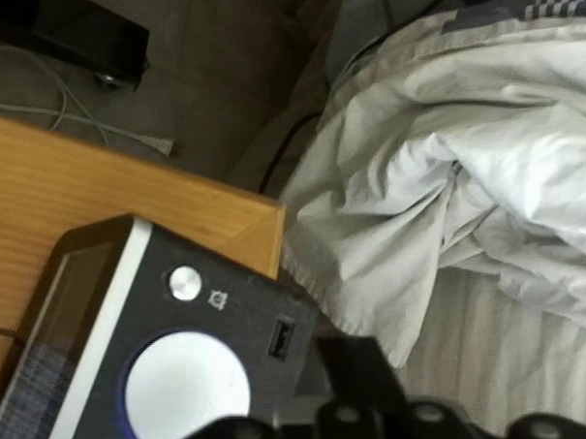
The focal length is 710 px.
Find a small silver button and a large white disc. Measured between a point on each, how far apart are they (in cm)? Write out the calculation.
Small silver button: pixel (183, 284), depth ≈ 21.8 cm
Large white disc: pixel (188, 387), depth ≈ 21.2 cm
Gap in the image plane ≈ 3.1 cm
Depth gap = 21.8 - 21.2 = 0.6 cm
Straight-line distance = √(gap in the image plane² + depth gap²) = √(3.1² + 0.6²) = 3.2 cm
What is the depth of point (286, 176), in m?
0.787
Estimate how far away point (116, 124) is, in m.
0.979
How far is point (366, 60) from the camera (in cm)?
57.8
